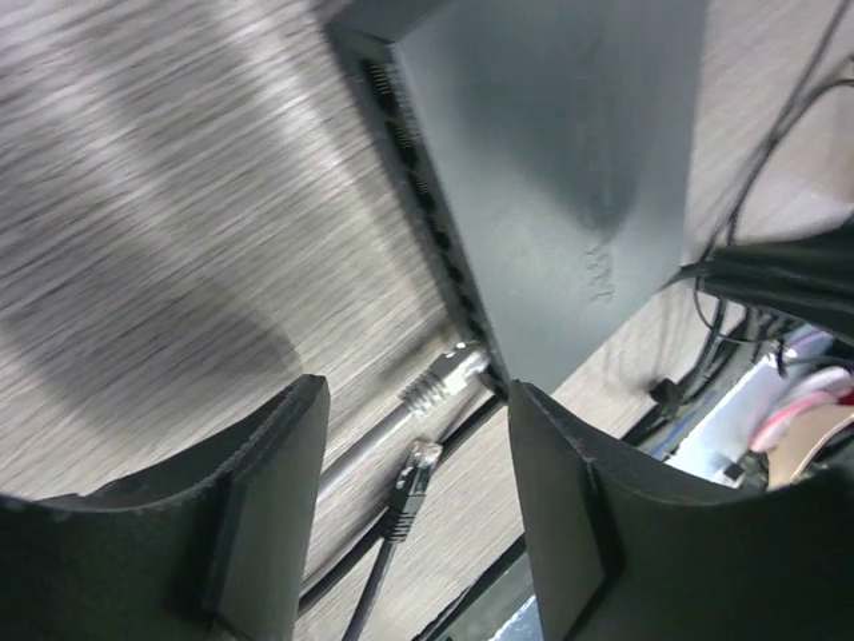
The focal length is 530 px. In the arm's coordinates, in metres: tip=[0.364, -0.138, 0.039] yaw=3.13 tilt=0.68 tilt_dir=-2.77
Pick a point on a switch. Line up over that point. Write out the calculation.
Switch: at (561, 148)
Going straight down, the gripper lands at: (364, 339)
Gap right in the image ≈ 0.047 m
Gap up in the image ≈ 0.059 m
Image right, in the arm's axes = (cos(yaw), sin(yaw)) = (cos(3.13), sin(3.13)) = (-1.000, 0.012)
Image up, in the arm's axes = (-sin(yaw), cos(yaw)) = (-0.012, -1.000)
Move = gap right × image right + gap up × image up = 0.047 × (-1.000, 0.012) + 0.059 × (-0.012, -1.000) = (-0.048, -0.058) m
Goal = tip + move = (0.364, -0.138) + (-0.048, -0.058) = (0.316, -0.196) m
Length of the move = √((-0.048)² + (-0.058)²) = 0.075 m
Lined up before the move (within 0.02 m)? 0.075 ≥ 0.02, so no
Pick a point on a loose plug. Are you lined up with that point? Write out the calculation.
Loose plug: at (416, 465)
Going straight down, the gripper lands at: (364, 339)
Gap right in the image ≈ 0.018 m
Gap up in the image ≈ -0.073 m
Image right, in the arm's axes = (cos(yaw), sin(yaw)) = (cos(3.13), sin(3.13)) = (-1.000, 0.012)
Image up, in the arm's axes = (-sin(yaw), cos(yaw)) = (-0.012, -1.000)
Move = gap right × image right + gap up × image up = 0.018 × (-1.000, 0.012) + (-0.073) × (-0.012, -1.000) = (-0.017, 0.073) m
Goal = tip + move = (0.364, -0.138) + (-0.017, 0.073) = (0.347, -0.065) m
Length of the move = √((-0.017)² + 0.073²) = 0.075 m
Lined up (within 0.02 m)? 0.075 ≥ 0.02, so no
